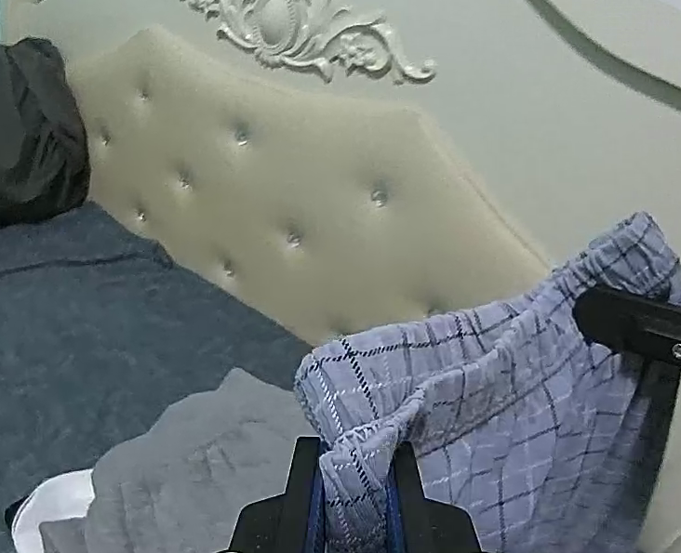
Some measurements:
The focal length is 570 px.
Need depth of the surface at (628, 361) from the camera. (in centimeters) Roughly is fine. 17 centimeters.
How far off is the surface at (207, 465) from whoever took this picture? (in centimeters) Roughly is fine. 30 centimeters.
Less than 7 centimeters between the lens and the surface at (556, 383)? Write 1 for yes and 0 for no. 0
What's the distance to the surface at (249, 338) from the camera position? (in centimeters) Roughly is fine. 73 centimeters.
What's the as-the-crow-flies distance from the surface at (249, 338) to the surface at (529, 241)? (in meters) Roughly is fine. 0.37 meters.
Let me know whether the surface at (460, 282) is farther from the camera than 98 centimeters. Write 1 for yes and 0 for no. 0
